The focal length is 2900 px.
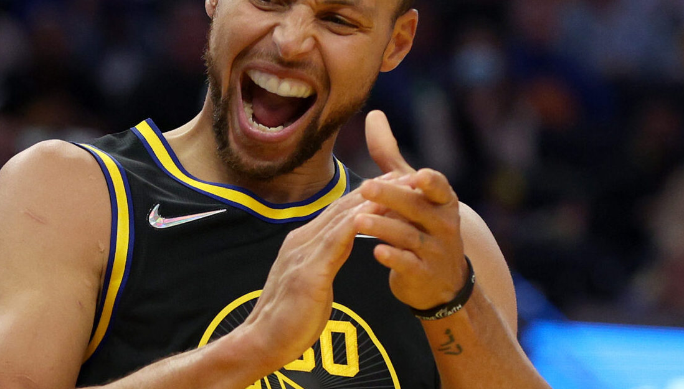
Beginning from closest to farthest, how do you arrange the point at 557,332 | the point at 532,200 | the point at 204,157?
the point at 204,157 → the point at 557,332 → the point at 532,200

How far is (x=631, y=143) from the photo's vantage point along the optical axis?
1901 centimetres

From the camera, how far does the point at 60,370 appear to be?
176 inches

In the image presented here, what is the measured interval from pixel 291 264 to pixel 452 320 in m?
0.31

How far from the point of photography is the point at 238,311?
4749 millimetres

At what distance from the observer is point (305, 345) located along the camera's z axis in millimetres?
4160

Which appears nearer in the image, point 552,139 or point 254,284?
point 254,284

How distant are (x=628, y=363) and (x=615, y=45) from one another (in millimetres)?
9122

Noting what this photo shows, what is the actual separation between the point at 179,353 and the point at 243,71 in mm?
613

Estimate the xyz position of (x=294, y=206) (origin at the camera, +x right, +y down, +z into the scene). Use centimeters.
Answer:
(-8, 2, 512)

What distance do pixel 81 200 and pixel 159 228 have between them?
16 cm

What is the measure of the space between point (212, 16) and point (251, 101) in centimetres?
18

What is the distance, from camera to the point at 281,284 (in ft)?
13.9

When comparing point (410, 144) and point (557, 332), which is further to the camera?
point (410, 144)

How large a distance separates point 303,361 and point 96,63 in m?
14.9

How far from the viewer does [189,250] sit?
15.8 ft

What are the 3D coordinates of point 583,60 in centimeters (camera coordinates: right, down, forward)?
(179, -99, 2156)

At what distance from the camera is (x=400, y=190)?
418cm

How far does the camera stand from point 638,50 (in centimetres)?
2209

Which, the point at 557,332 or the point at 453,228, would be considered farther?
the point at 557,332

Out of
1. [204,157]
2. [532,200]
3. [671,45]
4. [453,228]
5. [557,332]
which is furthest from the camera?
[671,45]

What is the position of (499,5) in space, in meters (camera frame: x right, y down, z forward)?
(1.16, -1.40, 21.45)

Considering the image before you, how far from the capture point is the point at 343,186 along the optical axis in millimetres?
5344
